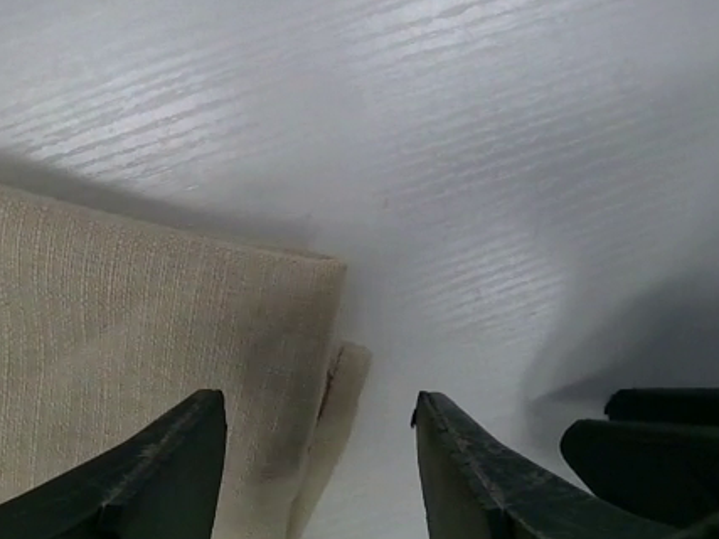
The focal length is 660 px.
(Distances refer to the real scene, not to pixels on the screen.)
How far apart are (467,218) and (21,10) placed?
0.121 metres

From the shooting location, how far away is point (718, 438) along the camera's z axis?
14.3 centimetres

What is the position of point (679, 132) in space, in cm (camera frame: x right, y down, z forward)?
(8.4, -3.6, 17.8)

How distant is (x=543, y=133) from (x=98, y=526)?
0.142 m

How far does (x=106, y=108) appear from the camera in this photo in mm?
167

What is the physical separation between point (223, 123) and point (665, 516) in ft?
0.474

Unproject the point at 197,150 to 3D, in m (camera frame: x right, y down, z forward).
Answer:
(-0.041, -0.030, 0.171)

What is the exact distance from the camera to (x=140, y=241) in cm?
17.1

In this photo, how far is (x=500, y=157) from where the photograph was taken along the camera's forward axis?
176 millimetres

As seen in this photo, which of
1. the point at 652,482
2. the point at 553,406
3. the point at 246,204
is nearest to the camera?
the point at 652,482

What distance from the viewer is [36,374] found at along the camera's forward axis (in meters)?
0.179

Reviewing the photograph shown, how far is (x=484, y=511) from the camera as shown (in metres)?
0.086

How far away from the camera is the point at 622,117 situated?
0.578 feet

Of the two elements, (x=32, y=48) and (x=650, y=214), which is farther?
(x=650, y=214)

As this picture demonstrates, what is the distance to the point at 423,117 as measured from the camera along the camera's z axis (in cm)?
17.3

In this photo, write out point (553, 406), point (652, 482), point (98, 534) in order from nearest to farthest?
point (98, 534) < point (652, 482) < point (553, 406)

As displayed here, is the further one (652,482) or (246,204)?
(246,204)

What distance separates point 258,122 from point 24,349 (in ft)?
0.293

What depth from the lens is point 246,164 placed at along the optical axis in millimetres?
172

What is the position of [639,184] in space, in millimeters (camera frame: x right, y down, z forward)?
(75, -23, 181)

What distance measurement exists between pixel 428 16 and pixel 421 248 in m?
0.058

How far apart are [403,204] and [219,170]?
0.049m
